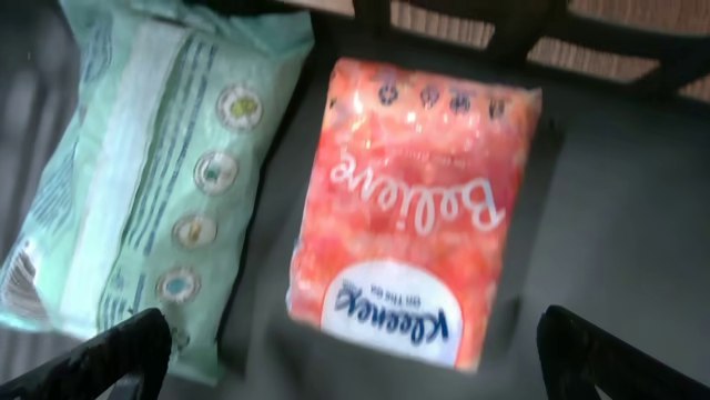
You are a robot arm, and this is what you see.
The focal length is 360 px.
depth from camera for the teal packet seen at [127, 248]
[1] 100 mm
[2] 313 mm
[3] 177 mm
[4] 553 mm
[1] 100 mm
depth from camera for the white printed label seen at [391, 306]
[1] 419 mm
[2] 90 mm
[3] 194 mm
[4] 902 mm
[2] 90 mm
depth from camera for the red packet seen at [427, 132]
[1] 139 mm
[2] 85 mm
[2] 85 mm
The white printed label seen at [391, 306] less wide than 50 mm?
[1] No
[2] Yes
[2] Yes
